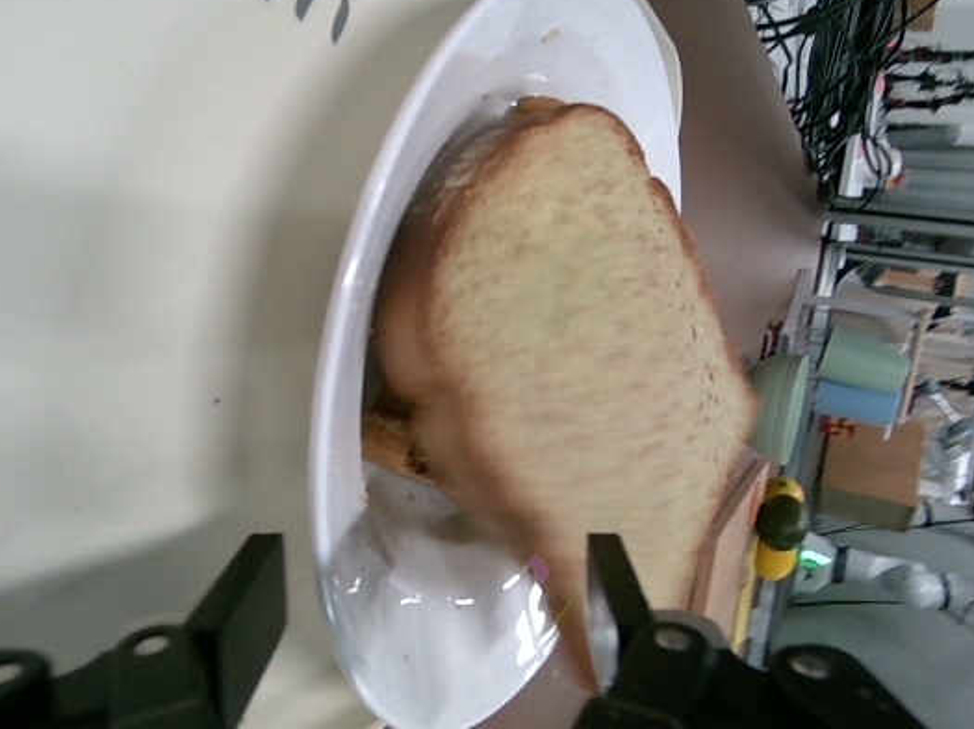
Q: Is the white plate near (444, 627) positioned less than 2 inches from the arm's fingertips?
A: No.
